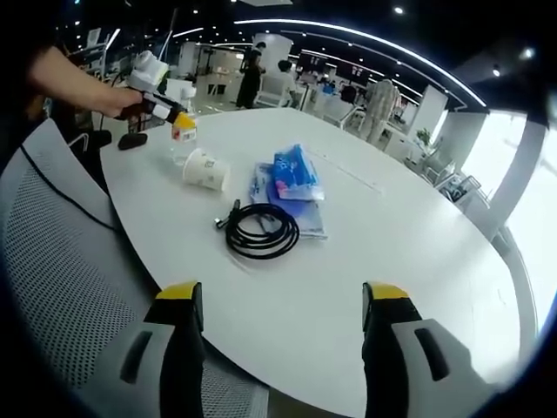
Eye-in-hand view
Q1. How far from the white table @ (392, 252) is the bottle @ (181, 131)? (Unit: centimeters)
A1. 50.2 centimetres.

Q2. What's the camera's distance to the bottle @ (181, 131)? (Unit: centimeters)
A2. 30.4 centimetres.

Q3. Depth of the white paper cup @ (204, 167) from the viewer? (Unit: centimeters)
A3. 30.3 centimetres.

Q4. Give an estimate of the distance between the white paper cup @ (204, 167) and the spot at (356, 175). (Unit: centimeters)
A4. 46.8 centimetres.

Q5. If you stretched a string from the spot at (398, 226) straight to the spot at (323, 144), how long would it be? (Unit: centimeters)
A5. 44.0 centimetres.

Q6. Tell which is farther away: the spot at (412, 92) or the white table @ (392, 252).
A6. The spot at (412, 92).

